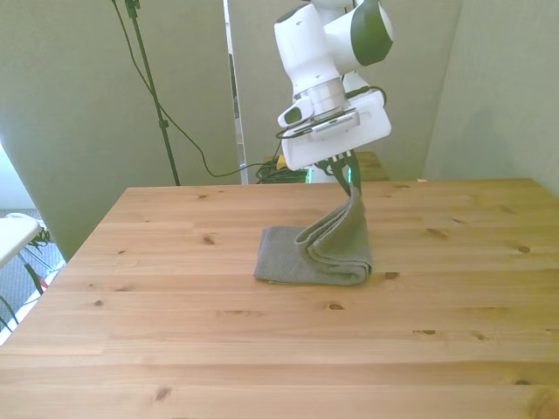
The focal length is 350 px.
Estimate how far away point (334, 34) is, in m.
0.607
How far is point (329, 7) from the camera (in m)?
0.768
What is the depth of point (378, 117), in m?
0.608
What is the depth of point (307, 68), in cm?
57.0
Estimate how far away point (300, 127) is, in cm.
61.0
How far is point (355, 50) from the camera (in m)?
0.599
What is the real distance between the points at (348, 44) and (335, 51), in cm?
2.5
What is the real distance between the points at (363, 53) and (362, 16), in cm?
5.8
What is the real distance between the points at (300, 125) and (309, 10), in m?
0.182
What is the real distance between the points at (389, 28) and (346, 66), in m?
0.092
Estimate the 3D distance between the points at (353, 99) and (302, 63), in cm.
11.4
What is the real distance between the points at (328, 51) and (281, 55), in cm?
7.9
